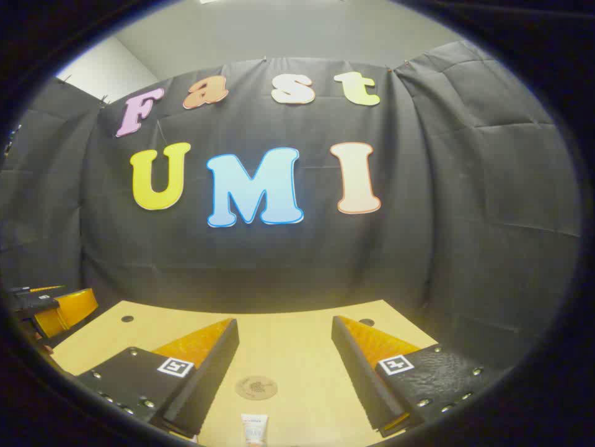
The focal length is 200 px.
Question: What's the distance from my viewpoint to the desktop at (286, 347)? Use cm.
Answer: 45.2 centimeters.

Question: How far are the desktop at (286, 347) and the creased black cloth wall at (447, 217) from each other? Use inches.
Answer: 30.7 inches.

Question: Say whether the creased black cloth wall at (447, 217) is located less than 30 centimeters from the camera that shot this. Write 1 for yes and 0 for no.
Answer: 0

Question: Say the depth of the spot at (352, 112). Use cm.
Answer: 64.6 centimeters.

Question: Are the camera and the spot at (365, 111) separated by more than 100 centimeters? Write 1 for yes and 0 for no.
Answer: 0

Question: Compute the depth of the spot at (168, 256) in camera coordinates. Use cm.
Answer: 59.3 centimeters.

